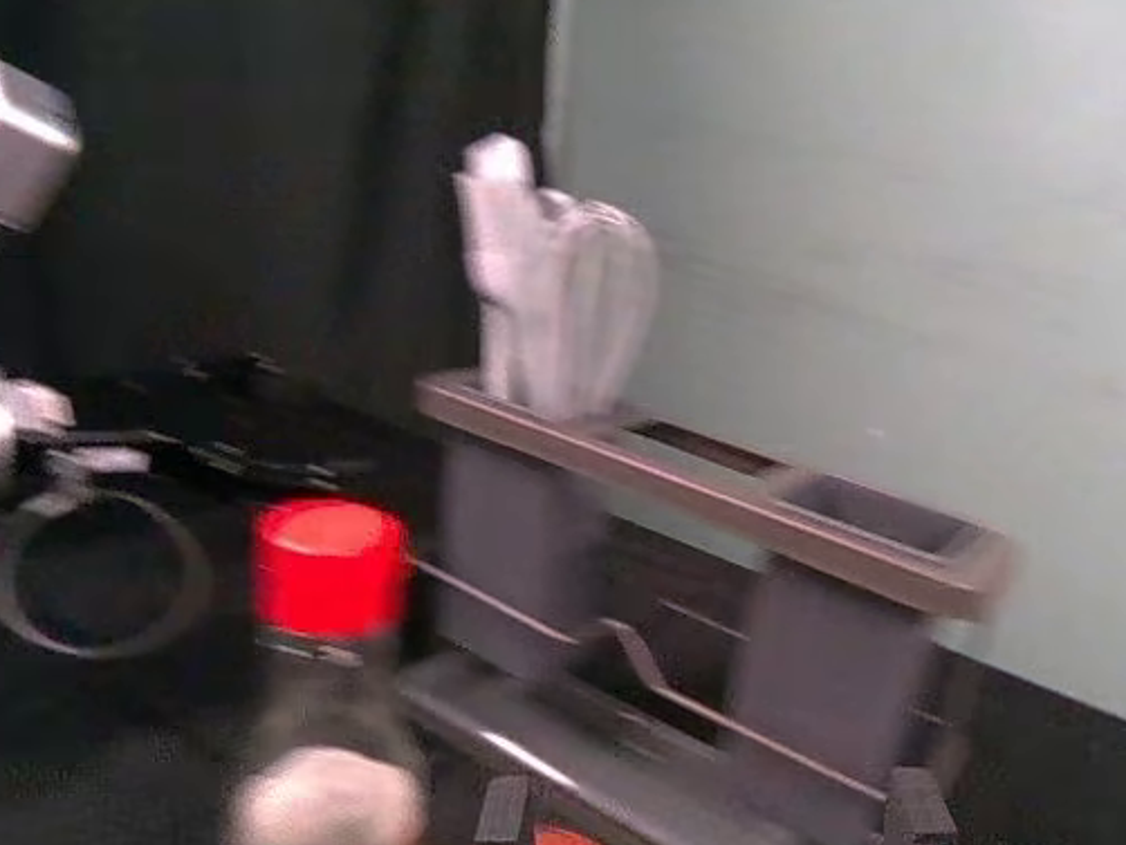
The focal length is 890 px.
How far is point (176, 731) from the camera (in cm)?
38.0
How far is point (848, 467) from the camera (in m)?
0.91
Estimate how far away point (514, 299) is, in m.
0.35
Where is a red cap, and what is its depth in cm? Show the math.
Location: (333, 563)
Edge pixels: (256, 568), (409, 568)
Span in pixels = 409 - 256 = 153 px
Real span ≈ 3.5 cm
Depth = focal length · real span / span in pixels = 890 · 3.5 / 153 = 20.4 cm
